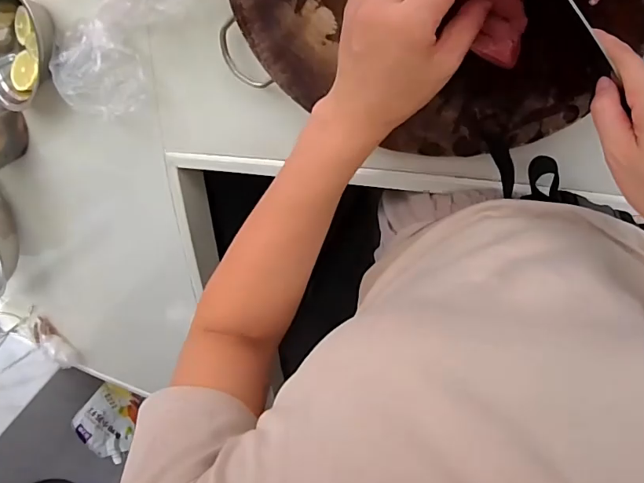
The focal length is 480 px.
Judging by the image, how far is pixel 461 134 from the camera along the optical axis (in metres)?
0.345

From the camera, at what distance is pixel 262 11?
1.132 ft

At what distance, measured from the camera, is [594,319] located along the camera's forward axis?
0.217m

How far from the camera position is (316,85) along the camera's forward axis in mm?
366

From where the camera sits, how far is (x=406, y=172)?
0.436 m

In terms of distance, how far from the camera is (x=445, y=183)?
413mm

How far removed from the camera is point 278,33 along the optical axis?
0.351 metres

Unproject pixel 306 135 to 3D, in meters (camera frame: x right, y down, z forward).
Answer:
(-0.011, -0.071, 0.320)

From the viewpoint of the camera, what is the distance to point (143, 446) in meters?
0.264

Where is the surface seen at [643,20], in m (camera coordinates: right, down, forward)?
(0.215, -0.150, 0.249)

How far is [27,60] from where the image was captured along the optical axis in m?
0.494
